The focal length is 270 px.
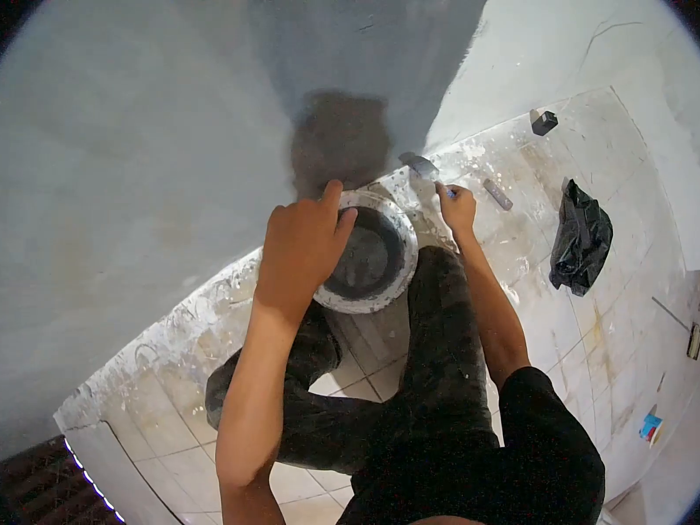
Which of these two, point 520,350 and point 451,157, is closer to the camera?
point 520,350

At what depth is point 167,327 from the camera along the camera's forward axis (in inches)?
31.63

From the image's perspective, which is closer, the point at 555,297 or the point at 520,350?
the point at 520,350

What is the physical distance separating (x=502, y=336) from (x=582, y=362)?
796 millimetres

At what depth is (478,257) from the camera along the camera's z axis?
455 millimetres

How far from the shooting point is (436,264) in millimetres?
584

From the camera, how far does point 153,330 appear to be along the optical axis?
790mm

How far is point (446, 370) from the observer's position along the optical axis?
1.581 ft

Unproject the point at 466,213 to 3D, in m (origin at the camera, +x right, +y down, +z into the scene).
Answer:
(0.232, -0.099, 0.496)

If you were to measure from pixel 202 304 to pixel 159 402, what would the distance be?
0.487 meters

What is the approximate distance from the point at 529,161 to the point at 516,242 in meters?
0.323

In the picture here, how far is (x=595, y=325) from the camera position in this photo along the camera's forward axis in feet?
2.319

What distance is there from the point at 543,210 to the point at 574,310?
39.3 cm

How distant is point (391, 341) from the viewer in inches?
30.90

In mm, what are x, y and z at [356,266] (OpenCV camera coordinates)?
(21, 13, 802)

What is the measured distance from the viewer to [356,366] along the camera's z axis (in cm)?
78.3

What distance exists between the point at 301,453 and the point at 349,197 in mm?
544

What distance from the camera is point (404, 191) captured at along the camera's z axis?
0.807m

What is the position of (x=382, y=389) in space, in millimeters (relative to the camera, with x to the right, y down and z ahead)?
(100, 390, 758)

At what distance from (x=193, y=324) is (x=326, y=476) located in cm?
72.9
